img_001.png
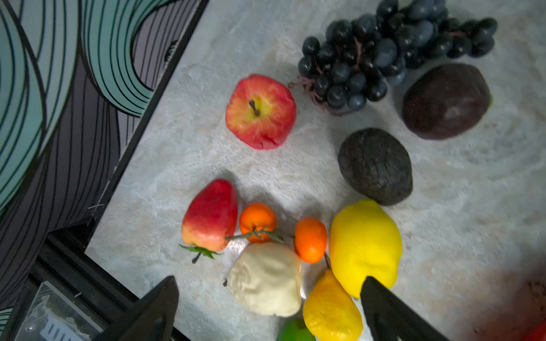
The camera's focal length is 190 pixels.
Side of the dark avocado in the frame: right.
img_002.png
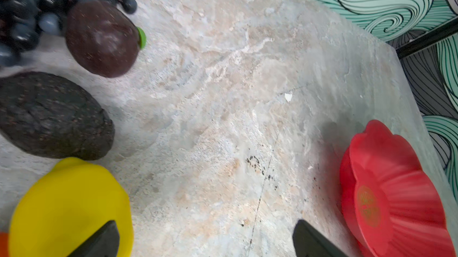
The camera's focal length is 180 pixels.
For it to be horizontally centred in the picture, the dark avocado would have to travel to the right.
